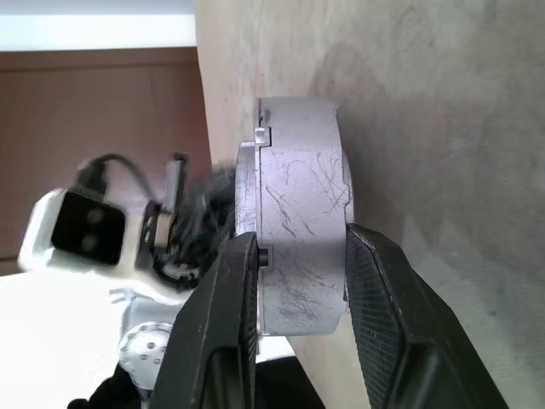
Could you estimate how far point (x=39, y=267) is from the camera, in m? 0.186m
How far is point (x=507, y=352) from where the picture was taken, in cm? 9.4cm
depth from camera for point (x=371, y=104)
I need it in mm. 137mm
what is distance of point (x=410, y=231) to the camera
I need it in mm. 126mm
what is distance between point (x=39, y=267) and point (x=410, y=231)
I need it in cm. 19.0cm
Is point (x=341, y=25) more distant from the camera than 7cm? Yep
